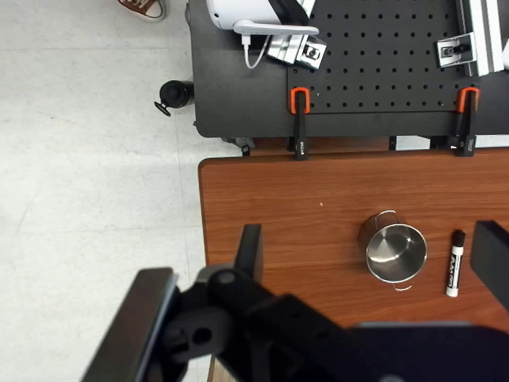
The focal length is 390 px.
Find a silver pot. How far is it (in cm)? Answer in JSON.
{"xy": [392, 243], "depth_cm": 66.9}
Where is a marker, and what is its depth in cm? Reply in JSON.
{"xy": [458, 236], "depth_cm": 68.5}
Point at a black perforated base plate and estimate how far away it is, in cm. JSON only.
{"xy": [380, 76], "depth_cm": 60.8}
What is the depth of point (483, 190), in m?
0.672
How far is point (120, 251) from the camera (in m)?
1.428
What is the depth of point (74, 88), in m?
1.266
